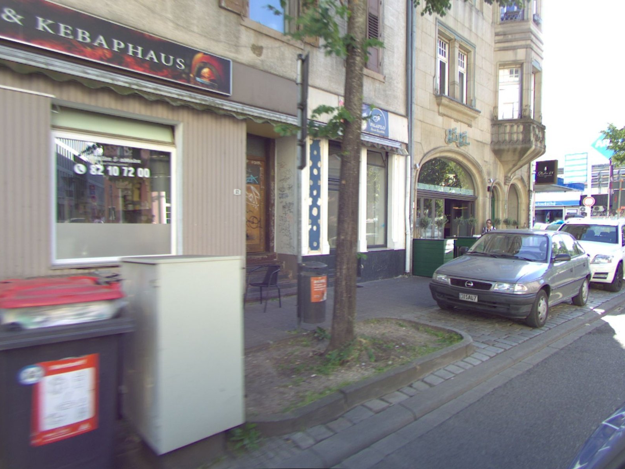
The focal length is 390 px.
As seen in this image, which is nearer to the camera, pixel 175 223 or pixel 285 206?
pixel 175 223

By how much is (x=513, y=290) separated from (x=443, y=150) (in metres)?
7.74

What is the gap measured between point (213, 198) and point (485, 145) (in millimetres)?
11103

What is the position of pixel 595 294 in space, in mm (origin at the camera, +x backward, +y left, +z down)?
(-8441, -6031, 1226)

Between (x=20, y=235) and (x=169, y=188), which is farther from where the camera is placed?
(x=169, y=188)

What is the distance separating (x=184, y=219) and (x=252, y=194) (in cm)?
250

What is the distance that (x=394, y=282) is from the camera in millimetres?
9397

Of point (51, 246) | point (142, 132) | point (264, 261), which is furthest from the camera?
point (264, 261)

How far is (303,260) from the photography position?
4965 mm

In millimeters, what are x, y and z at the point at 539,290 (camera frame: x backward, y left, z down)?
(-5633, -3241, 770)

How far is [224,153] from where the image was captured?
6916 mm

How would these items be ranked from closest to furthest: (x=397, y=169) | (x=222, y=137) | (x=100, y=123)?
(x=100, y=123)
(x=222, y=137)
(x=397, y=169)

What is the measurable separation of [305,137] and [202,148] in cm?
251

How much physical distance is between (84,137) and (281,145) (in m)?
4.06

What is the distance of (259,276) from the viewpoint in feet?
25.7

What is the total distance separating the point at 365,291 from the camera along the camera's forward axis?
823 centimetres

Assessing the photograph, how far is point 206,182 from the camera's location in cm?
668

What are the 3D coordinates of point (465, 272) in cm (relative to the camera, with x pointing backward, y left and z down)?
(-602, -233, 56)

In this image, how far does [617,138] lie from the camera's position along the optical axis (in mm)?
21922

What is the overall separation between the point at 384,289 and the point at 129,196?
18.7ft

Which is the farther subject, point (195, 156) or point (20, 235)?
point (195, 156)

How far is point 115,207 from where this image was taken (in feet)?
28.6

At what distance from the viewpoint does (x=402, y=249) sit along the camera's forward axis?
35.0 feet
